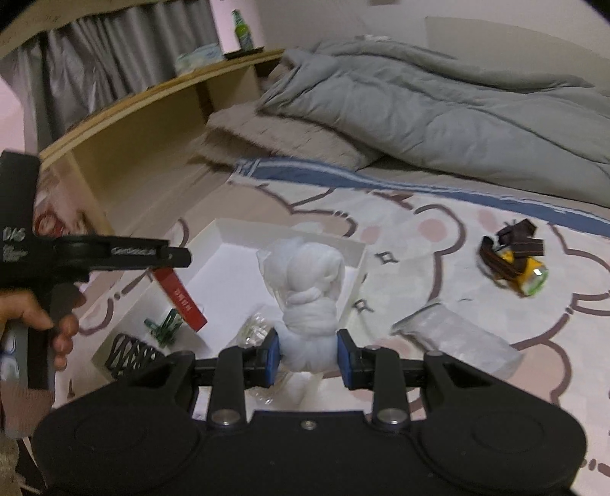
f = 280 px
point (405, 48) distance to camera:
63.6 cm
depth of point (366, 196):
51.1 cm
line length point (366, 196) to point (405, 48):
57.0 cm
